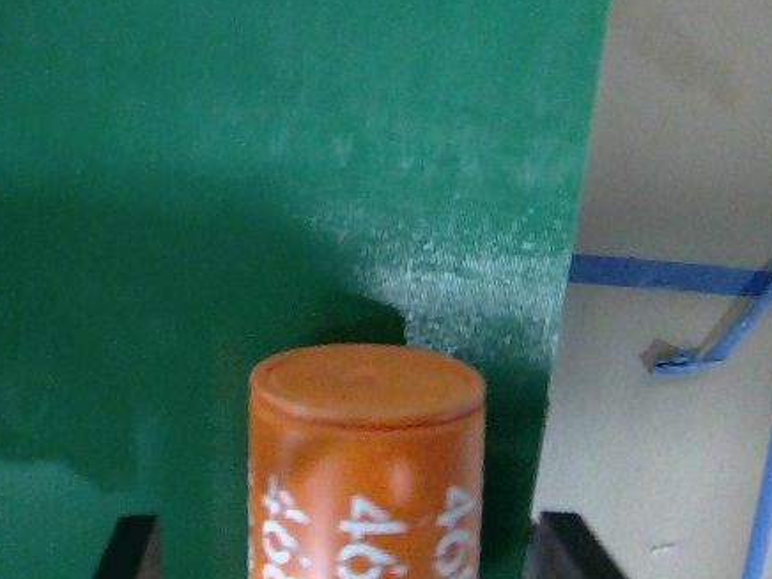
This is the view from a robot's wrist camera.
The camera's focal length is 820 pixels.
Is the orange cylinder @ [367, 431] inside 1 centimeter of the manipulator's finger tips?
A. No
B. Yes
A
